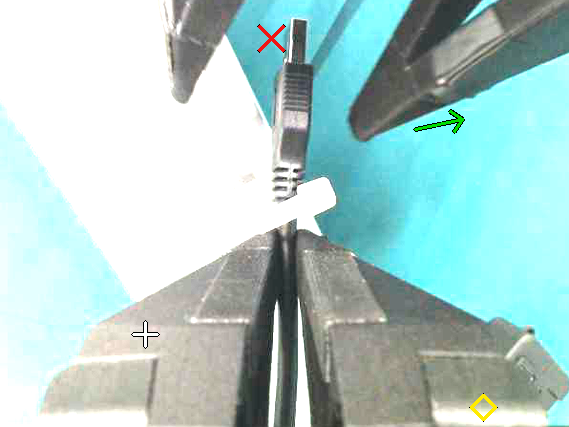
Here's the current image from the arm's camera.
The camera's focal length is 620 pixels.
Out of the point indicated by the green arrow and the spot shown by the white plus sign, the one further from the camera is the point indicated by the green arrow.
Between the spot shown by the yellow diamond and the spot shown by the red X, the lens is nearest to the spot shown by the yellow diamond.
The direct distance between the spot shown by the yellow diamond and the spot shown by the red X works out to 6.0 inches.
